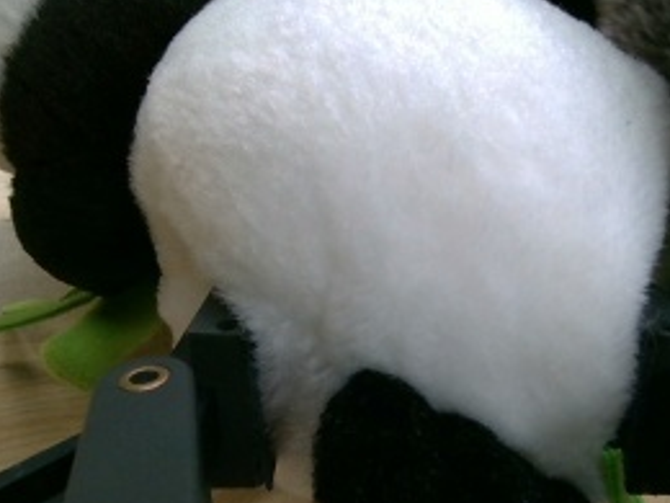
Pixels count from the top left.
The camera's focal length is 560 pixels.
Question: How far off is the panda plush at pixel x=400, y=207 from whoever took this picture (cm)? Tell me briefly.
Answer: The panda plush at pixel x=400, y=207 sits about 7.3 centimeters away.

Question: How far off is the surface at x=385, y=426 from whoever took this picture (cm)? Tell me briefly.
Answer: The surface at x=385, y=426 sits about 7.3 centimeters away.

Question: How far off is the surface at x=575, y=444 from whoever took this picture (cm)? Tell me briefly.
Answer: The surface at x=575, y=444 sits about 7.4 centimeters away.

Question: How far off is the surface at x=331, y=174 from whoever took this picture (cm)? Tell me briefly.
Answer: The surface at x=331, y=174 sits about 7.5 centimeters away.

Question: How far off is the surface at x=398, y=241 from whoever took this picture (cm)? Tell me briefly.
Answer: The surface at x=398, y=241 sits about 7.4 centimeters away.

